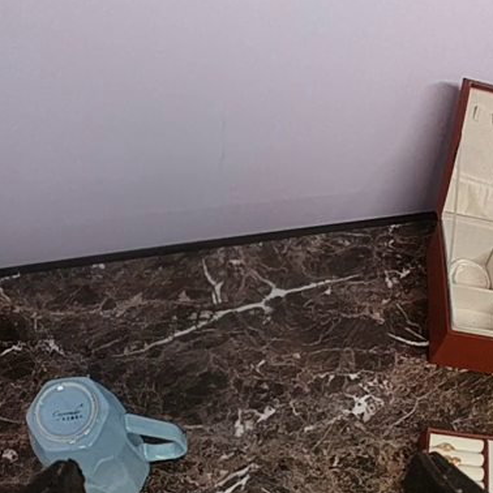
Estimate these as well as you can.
If the hinged box at pixel <484, 354> were slid straight up to the top edge of the photo, would it still be in the right half?
Yes
After a vertical cut through the gripper's center, which piece, left or right, should I keep to hold on to the cup at pixel <86, 436>?
Left
After spinning the image half a turn, is the hinged box at pixel <484, 354> on the left-hand side?
Yes
